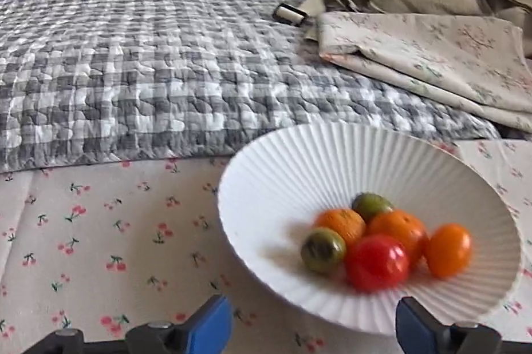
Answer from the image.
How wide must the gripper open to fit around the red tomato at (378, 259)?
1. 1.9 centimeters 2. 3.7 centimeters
2
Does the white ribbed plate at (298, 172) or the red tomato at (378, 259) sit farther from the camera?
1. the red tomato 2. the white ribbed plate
2
